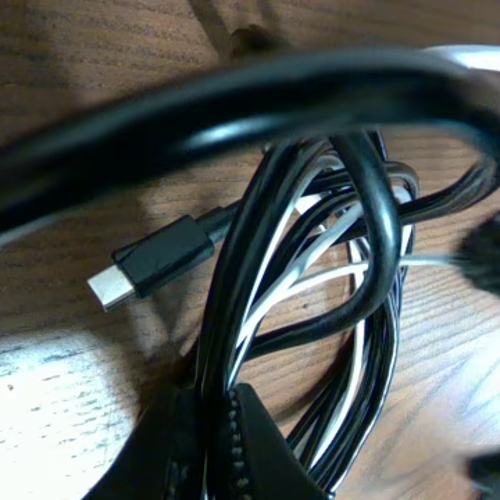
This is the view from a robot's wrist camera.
Input: How far forward of the tool tip is the silver-tipped plug at (138, 272), along the tool axis? Reply in plain English.
Output: The silver-tipped plug at (138, 272) lies ahead of the gripper tips, along the gripper axis, by 21 mm.
Input: The gripper must shift which way to line up with the silver-tipped plug at (138, 272), left or right? Reply in plain English.
Output: To center on the silver-tipped plug at (138, 272), the arm must translate left.
Input: Hand frame: the silver-tipped plug at (138, 272)'s up/down offset from the tool axis? Reply in plain English.
Output: The vertical component of the silver-tipped plug at (138, 272)'s offset from the gripper axis, in the wrist image, is 21 mm up.
